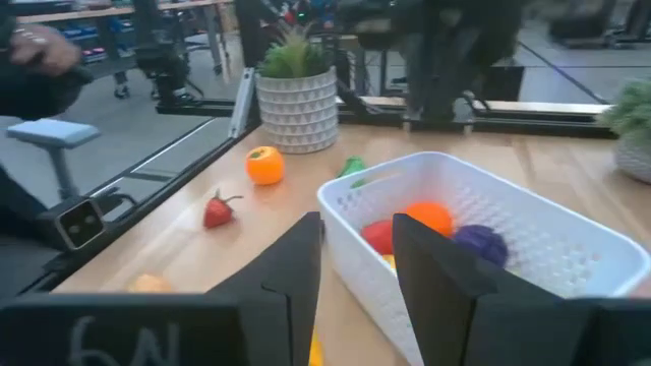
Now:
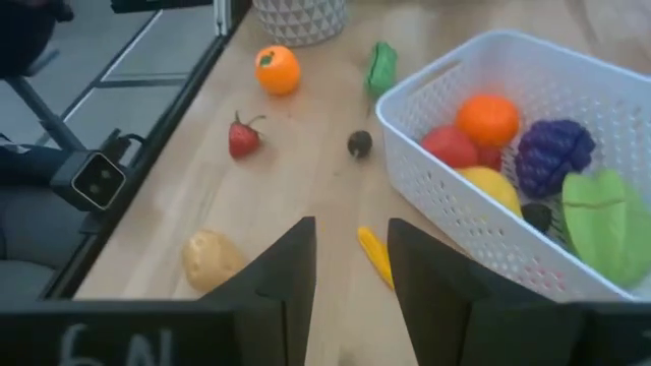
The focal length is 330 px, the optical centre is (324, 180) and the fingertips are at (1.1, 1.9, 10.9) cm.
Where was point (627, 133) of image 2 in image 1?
[532, 242]
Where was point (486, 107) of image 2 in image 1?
[425, 211]
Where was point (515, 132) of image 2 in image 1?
[448, 234]
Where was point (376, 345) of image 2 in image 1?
out of view
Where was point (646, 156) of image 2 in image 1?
[550, 264]
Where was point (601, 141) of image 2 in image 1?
[516, 249]
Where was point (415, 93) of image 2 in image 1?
[358, 187]
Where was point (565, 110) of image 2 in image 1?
[487, 219]
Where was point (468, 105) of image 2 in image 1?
[411, 208]
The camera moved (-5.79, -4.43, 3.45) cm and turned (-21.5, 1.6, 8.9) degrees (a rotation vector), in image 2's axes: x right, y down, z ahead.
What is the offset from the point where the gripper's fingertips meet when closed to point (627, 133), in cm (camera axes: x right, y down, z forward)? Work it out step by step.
In image 1: (532, 242)
Lens distortion: small
Corrected for the turn = (532, 242) rotated by (21.5, -1.6, -8.9) degrees = (520, 85)
Disparity in x = 520 - 627 = -107 px
Pixels from centre = 520 - 324 = 196 px
Depth = (focal length * move right - pixels from centre * move ahead) / disparity = (330 * (-5.79) - 196 * 3.45) / (-107) = (-1910.7 - 676.2) / (-107) = -2586.9 / (-107) = 24.2 cm
Right of the camera: about 22.5 cm
Down from the camera: about -3.5 cm
Offset = (right, down, depth) - fingertips = (22.5, -3.5, 24.2) - (1.1, 1.9, 10.9) = (21.4, -5.4, 13.3) cm
Is that point where the fingertips would close? no
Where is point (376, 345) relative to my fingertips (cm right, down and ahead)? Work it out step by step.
In image 1: out of view, so can't triangulate
Depth: about 22.3 cm
Right of the camera = (x - centre x) * depth / focal length = (376 - 324) * 22.3 / 330 = 3.5 cm
Down from the camera = (y - centre y) * depth / focal length = (345 - 180) * 22.3 / 330 = 11.2 cm
Offset = (right, down, depth) - fingertips = (3.5, 11.2, 22.3) - (1.1, 1.9, 10.9) = (2.4, 9.3, 11.4) cm
Is that point where the fingertips would close? no
